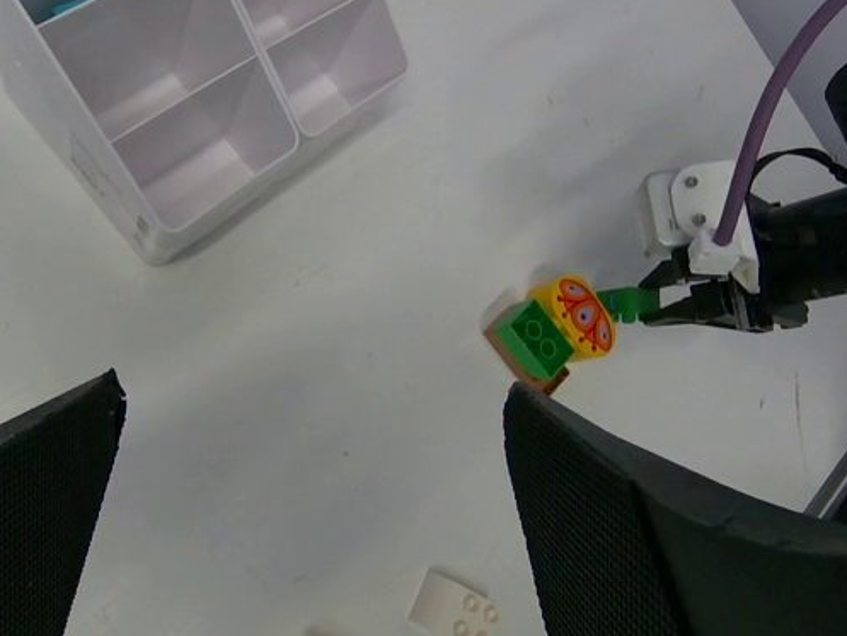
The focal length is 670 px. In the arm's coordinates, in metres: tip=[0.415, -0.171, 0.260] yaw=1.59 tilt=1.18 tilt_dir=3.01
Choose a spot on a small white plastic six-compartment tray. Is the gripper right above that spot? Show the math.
Small white plastic six-compartment tray: pixel (229, 34)
Where the gripper would land: (170, 453)
Error right in the picture ≈ 0.002 m
Error up in the picture ≈ 0.211 m
Picture right, in the arm's axes = (cos(yaw), sin(yaw)) = (cos(1.59), sin(1.59)) = (-0.019, 1.000)
Picture up, in the arm's axes = (-sin(yaw), cos(yaw)) = (-1.000, -0.019)
Move = error right × picture right + error up × picture up = 0.002 × (-0.019, 1.000) + 0.211 × (-1.000, -0.019) = (-0.211, -0.002) m
Target = tip + move = (0.415, -0.171) + (-0.211, -0.002) = (0.204, -0.173) m
Distance to move = √((-0.211)² + (-0.002)²) = 0.211 m
Lined up (within 0.02 m)? 0.211 ≥ 0.02, so no
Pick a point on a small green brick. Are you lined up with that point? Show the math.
Small green brick: pixel (529, 333)
Where the gripper would land: (170, 453)
Error right in the picture ≈ 0.230 m
Error up in the picture ≈ 0.088 m
Picture right, in the arm's axes = (cos(yaw), sin(yaw)) = (cos(1.59), sin(1.59)) = (-0.019, 1.000)
Picture up, in the arm's axes = (-sin(yaw), cos(yaw)) = (-1.000, -0.019)
Move = error right × picture right + error up × picture up = 0.230 × (-0.019, 1.000) + 0.088 × (-1.000, -0.019) = (-0.092, 0.228) m
Target = tip + move = (0.415, -0.171) + (-0.092, 0.228) = (0.323, 0.057) m
Distance to move = √((-0.092)² + 0.228²) = 0.246 m
Lined up (within 0.02 m)? 0.246 ≥ 0.02, so no
